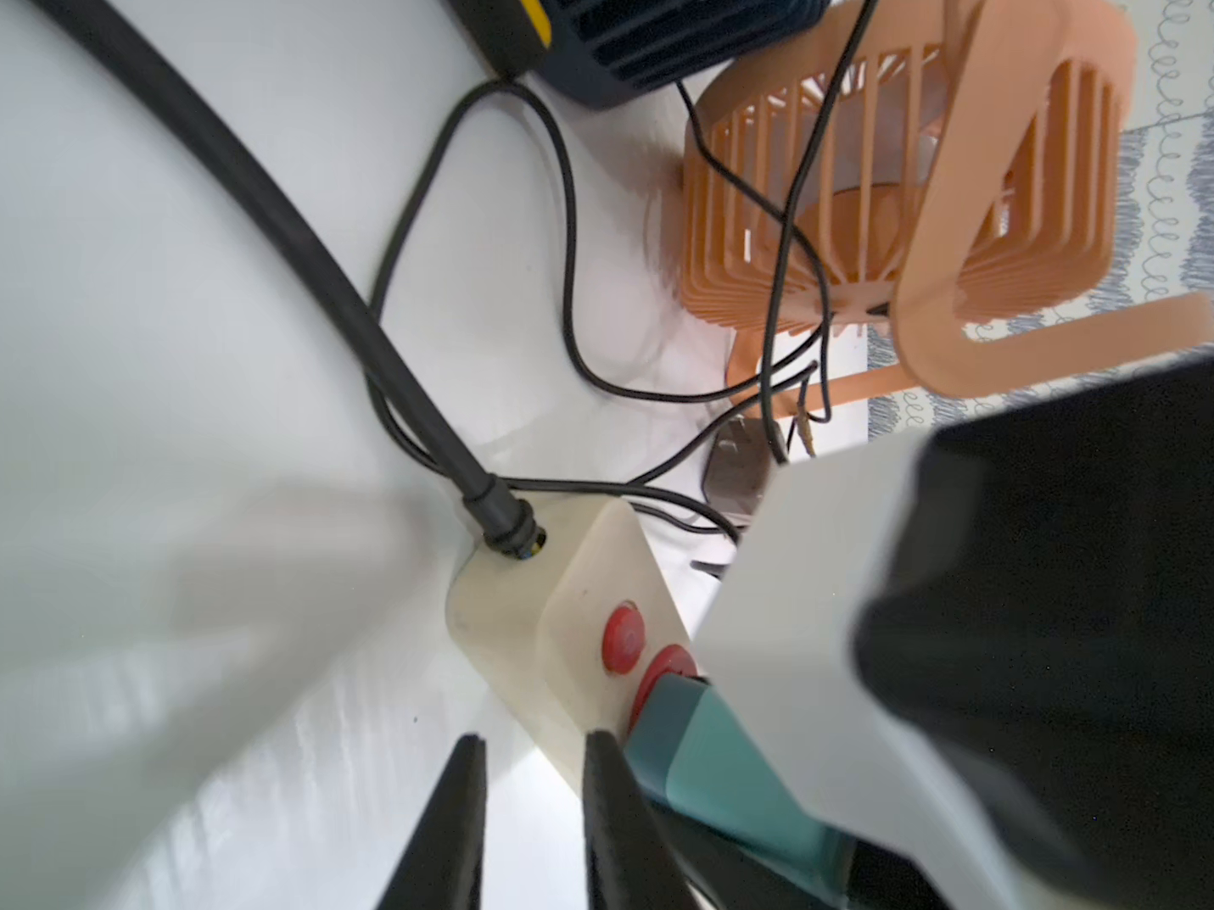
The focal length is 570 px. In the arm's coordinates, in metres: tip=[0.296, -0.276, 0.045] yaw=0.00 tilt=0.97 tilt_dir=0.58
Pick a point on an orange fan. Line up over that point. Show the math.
Orange fan: at (957, 198)
Where the gripper would land: (385, 695)
Offset right in the image ~ 0.097 m
Offset up in the image ~ 0.105 m
Image right, in the arm's axes = (cos(yaw), sin(yaw)) = (cos(0.00), sin(0.00)) = (1.000, 0.000)
Image up, in the arm's axes = (-sin(yaw), cos(yaw)) = (0.000, 1.000)
Move = offset right * image right + offset up * image up = 0.097 * (1.000, 0.000) + 0.105 * (0.000, 1.000) = (0.097, 0.105) m
New position = tip + move = (0.296, -0.276) + (0.097, 0.105) = (0.393, -0.171) m
Distance to move = sqrt(0.097**2 + 0.105**2) = 0.143 m
Already lined up (within 0.02 m)? 0.143 >= 0.02, so no
